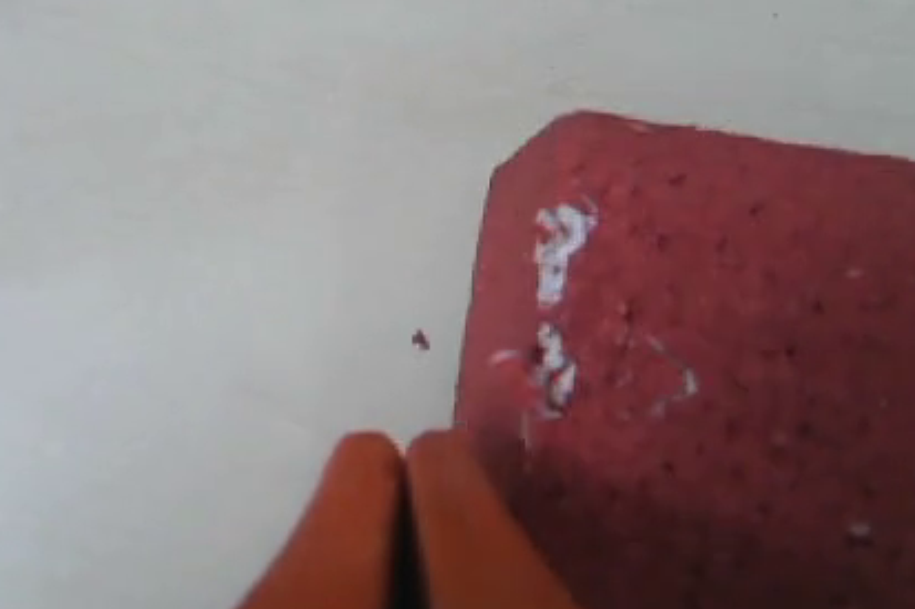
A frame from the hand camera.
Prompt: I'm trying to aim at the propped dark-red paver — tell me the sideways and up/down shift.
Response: Right 5 centimeters; up 0 centimeters.

